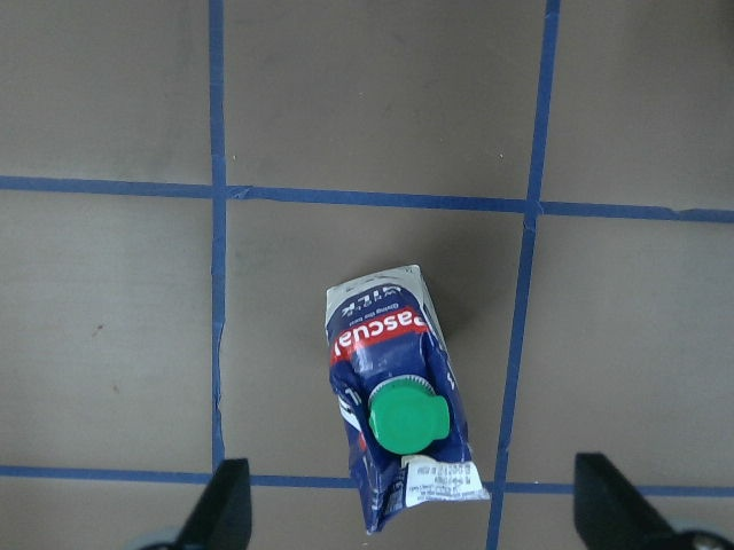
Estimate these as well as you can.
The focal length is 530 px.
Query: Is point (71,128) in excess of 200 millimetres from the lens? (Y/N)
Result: Y
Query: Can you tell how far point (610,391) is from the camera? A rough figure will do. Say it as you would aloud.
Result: four hundred forty-one millimetres
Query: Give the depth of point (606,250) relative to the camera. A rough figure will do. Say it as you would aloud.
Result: four hundred fifteen millimetres
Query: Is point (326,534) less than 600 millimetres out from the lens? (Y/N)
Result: Y
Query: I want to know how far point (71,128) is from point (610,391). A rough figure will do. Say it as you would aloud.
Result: four hundred sixty-nine millimetres
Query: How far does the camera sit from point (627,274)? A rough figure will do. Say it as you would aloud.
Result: four hundred twenty millimetres
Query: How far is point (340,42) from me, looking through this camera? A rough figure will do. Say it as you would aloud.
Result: three hundred seventy-nine millimetres
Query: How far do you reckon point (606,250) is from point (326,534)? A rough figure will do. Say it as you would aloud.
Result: three hundred thirty-seven millimetres
